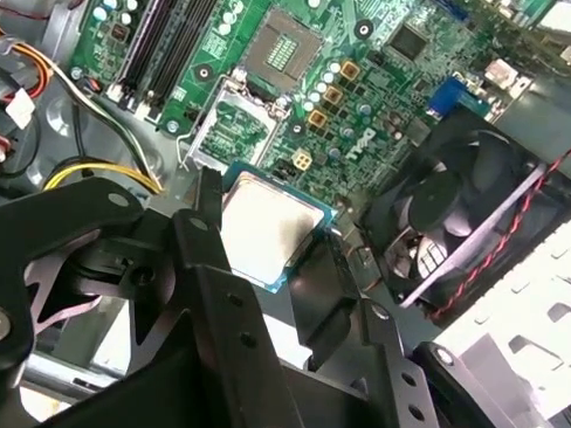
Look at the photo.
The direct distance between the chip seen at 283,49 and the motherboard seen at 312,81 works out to 2.9 centimetres.
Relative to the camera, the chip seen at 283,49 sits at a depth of 29.7 centimetres.
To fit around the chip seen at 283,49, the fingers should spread 3.9 centimetres.
